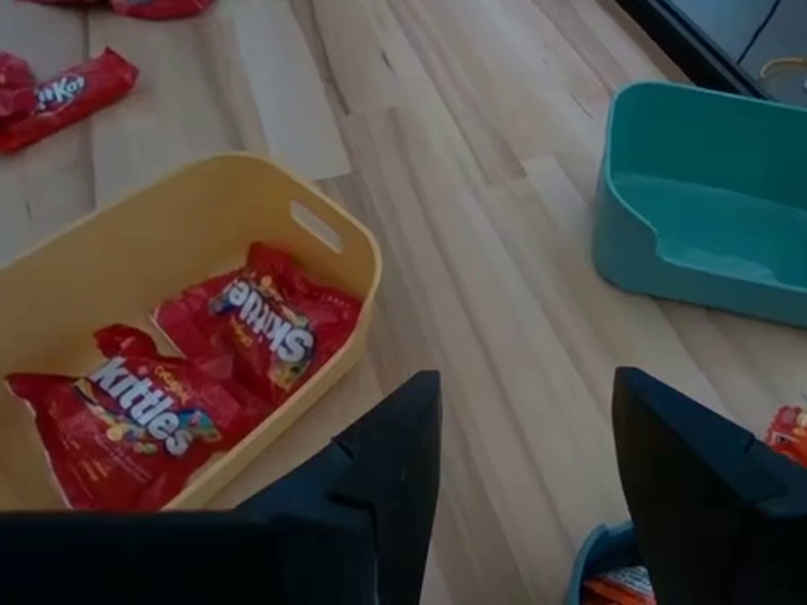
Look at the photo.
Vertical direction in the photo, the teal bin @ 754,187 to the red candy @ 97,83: up.
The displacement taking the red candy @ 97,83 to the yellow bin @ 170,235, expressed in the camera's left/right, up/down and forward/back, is 3.4in right, 3.9in down and 3.3in back.
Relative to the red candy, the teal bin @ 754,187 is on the right in the image.
